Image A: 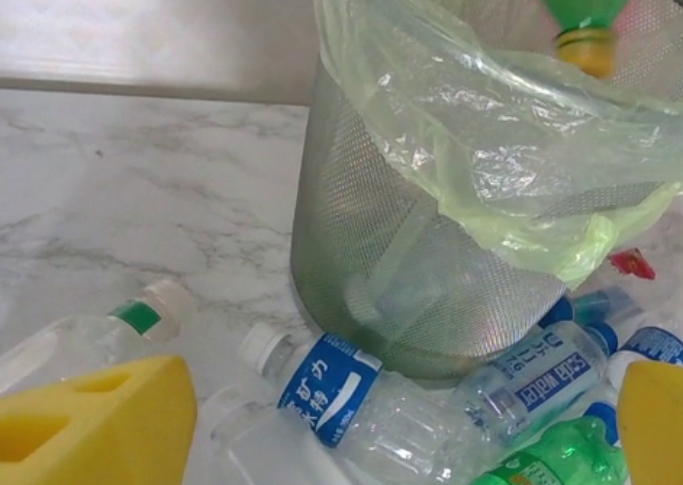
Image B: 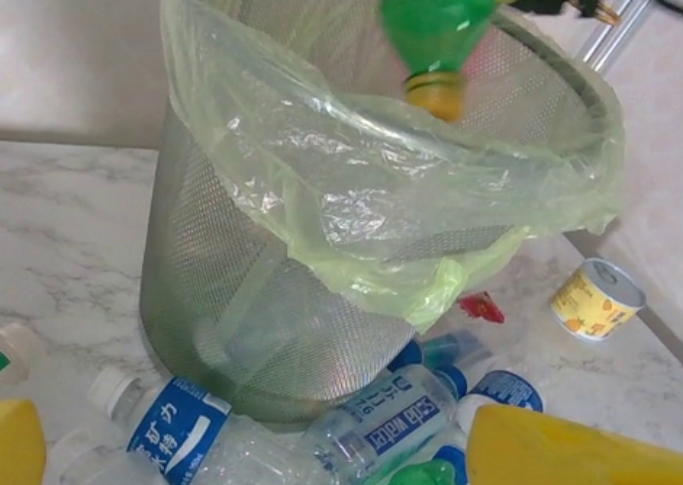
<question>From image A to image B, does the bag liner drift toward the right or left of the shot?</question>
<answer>Left</answer>
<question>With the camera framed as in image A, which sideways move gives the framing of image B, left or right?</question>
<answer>Right</answer>
